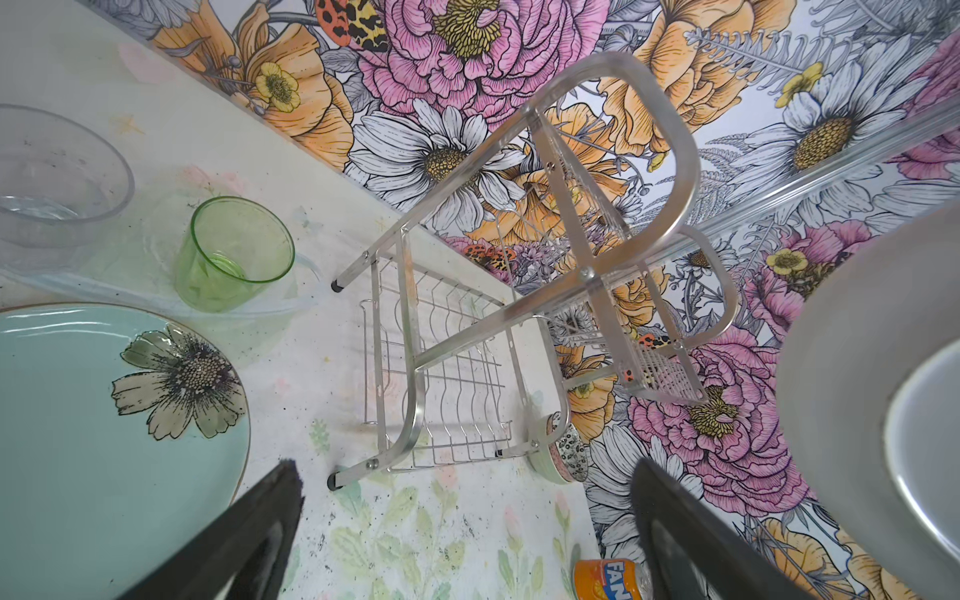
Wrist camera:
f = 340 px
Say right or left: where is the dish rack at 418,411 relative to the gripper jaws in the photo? Left
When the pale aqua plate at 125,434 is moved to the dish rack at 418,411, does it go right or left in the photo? Right
